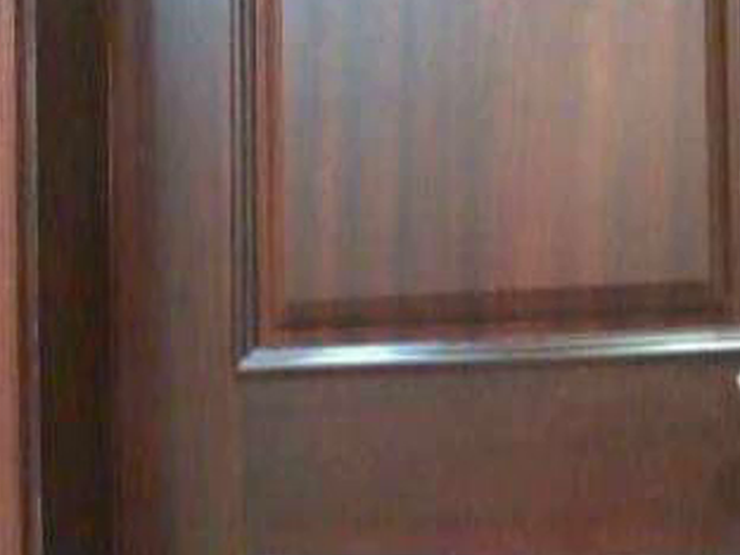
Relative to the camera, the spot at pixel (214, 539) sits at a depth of 69.1 centimeters.
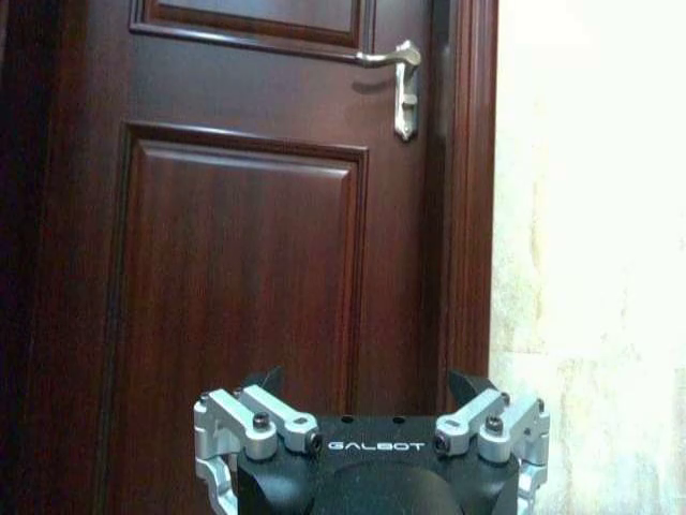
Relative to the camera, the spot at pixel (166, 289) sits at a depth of 62.7 centimeters.
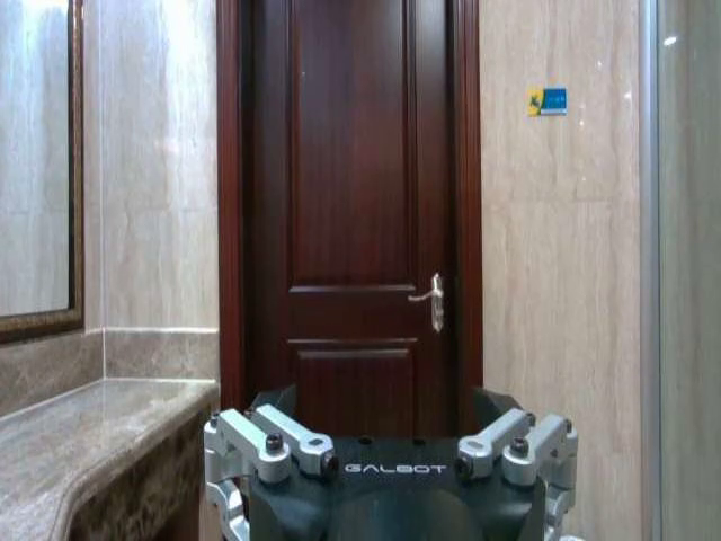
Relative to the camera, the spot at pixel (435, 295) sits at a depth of 126.4 centimeters.
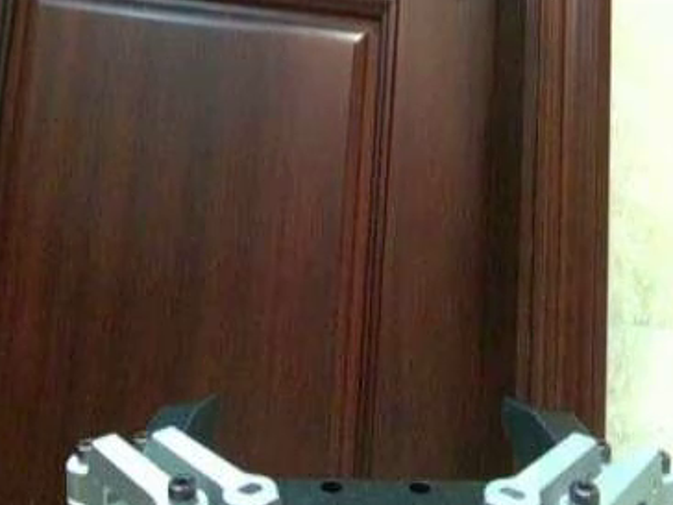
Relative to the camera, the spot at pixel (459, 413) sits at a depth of 65.2 centimeters.
